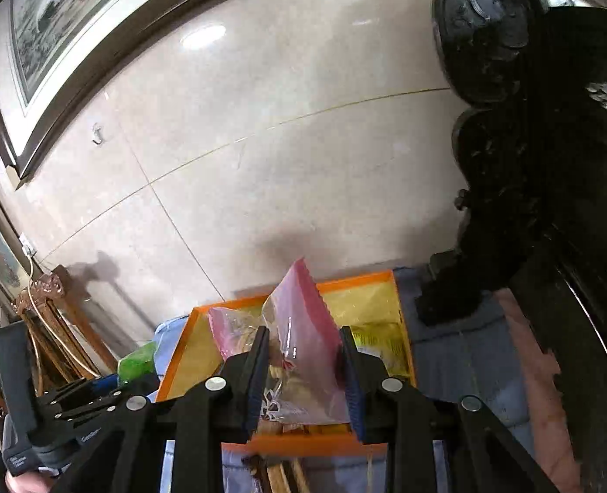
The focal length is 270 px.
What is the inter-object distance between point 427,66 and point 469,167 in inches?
5.70

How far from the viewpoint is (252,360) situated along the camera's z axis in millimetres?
89

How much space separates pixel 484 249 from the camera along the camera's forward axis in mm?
301

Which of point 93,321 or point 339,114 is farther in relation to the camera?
point 93,321

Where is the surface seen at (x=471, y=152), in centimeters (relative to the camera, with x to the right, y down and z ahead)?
(18.0, -10.4, 23.7)

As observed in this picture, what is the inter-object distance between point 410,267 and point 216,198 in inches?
13.55

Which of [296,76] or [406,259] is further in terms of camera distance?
[406,259]

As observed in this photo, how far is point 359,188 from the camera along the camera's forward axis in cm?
37.3

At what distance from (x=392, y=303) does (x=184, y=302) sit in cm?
44.9

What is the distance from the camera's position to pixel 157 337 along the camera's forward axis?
0.585 metres

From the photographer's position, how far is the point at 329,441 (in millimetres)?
209

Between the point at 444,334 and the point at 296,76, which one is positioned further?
the point at 444,334

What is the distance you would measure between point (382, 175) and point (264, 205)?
180 millimetres

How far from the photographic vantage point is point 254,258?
467 mm

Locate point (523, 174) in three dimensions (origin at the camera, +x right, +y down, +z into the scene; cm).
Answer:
(26.5, -9.3, 23.5)

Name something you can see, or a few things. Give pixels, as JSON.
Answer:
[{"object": "wooden stand", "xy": [55, 317]}, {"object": "green packet", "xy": [135, 362]}]

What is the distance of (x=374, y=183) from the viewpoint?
365 millimetres

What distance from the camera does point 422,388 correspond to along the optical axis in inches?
12.01
